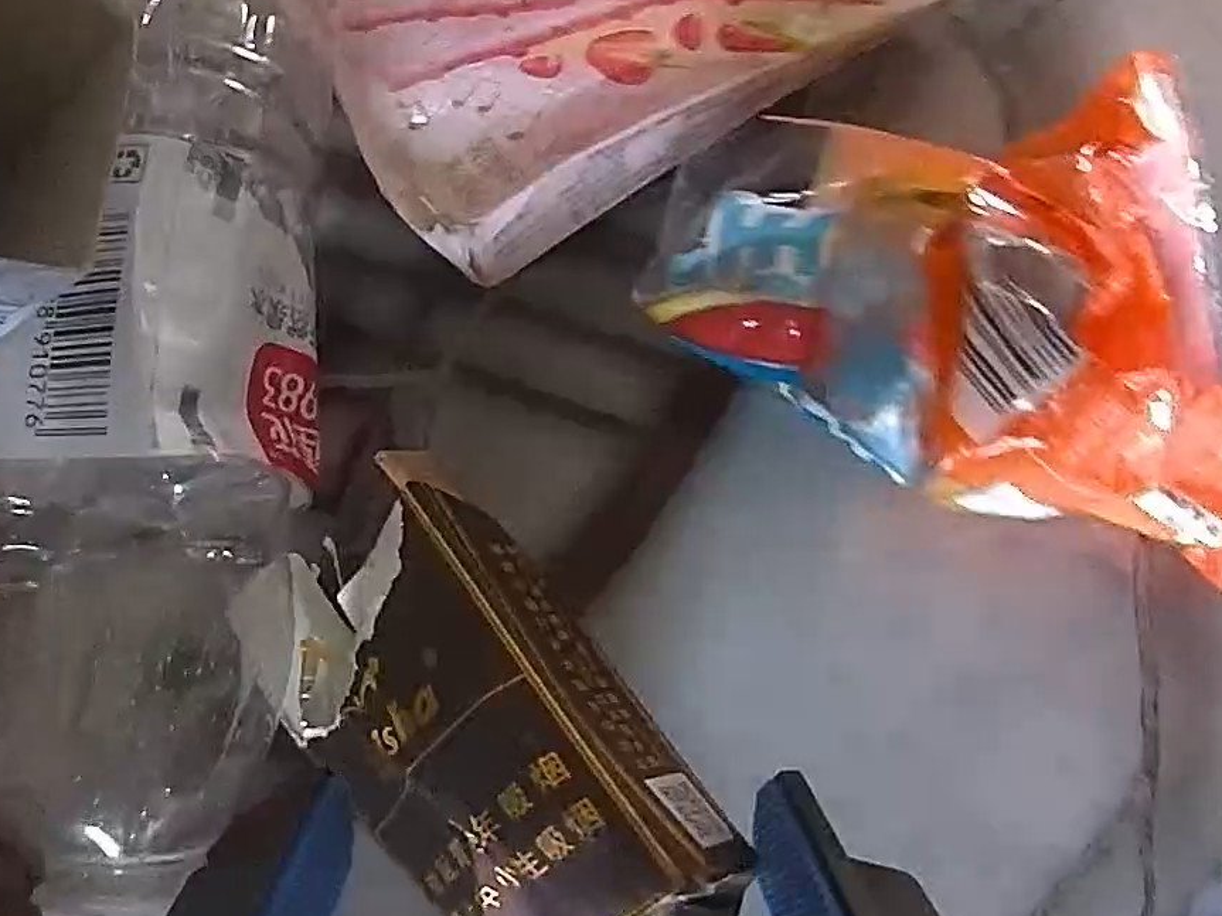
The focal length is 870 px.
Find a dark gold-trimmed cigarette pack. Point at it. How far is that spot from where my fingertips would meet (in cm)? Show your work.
Where the fingertips would meet: pixel (555, 815), depth ≈ 12.9 cm
Dark gold-trimmed cigarette pack: pixel (548, 755), depth ≈ 11.0 cm
Ahead = object depth - fingertip depth = 11.0 - 12.9 = -1.9 cm
Right of the fingertips ≈ -0.1 cm
Down from the fingertips ≈ -1.4 cm
Total distance = sqrt(ahead^2 + right^2 + down^2) = sqrt((-1.9)^2 + (-0.1)^2 + (-1.4)^2) = 2.4 cm
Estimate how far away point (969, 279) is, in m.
0.103
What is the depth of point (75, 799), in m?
0.118
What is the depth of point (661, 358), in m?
0.161
